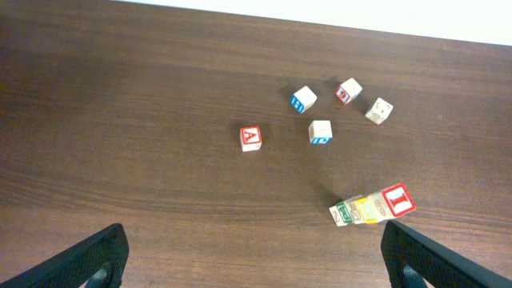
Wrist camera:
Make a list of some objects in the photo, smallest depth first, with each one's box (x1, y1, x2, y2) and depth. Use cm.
- white letter cube: [368, 183, 416, 222], 27.4 cm
- white letter cube: [343, 195, 365, 224], 34.1 cm
- white letter cube: [240, 126, 262, 152], 41.6 cm
- white letter cube: [309, 120, 332, 145], 43.2 cm
- white letter cube: [290, 86, 317, 114], 45.2 cm
- white letter cube: [366, 98, 393, 125], 45.9 cm
- white letter cube: [335, 78, 362, 105], 46.8 cm

